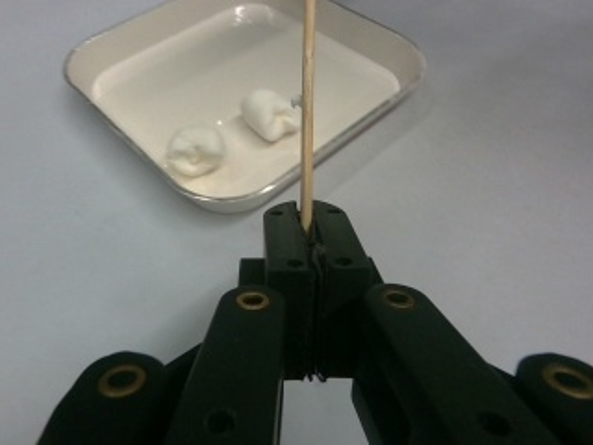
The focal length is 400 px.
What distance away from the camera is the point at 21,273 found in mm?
158

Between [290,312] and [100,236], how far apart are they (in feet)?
0.408

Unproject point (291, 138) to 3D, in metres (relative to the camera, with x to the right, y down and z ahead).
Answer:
(-0.003, -0.042, 0.202)

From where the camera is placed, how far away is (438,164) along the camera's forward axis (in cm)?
19.7

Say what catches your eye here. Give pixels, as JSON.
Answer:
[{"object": "thin wooden skewer", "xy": [308, 102]}]

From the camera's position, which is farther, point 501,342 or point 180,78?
point 180,78

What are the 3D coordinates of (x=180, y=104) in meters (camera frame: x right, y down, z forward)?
(-0.063, -0.064, 0.214)

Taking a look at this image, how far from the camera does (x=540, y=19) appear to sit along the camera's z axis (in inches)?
10.55

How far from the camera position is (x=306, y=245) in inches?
3.47

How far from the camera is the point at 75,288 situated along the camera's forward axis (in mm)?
155

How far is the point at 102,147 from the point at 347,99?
0.131m

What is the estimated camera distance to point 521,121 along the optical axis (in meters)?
0.215

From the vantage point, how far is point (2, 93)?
0.220m

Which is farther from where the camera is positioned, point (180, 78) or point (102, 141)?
point (180, 78)

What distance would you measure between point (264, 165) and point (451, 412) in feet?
0.504

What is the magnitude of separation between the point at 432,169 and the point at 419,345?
14.7cm

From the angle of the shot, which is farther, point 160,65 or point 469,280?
point 160,65

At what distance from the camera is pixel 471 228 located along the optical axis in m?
0.177
